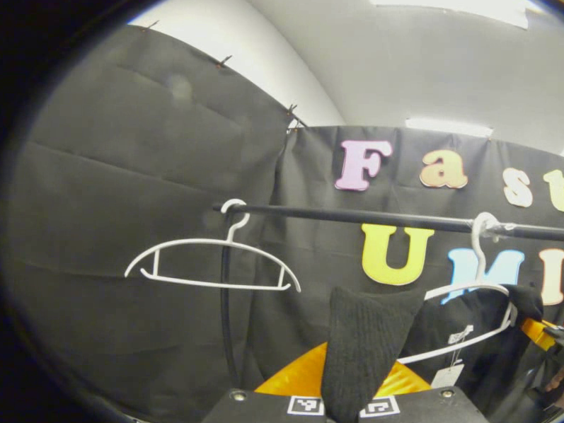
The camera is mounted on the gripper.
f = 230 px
black rail visible: yes
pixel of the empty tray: no empty tray in view
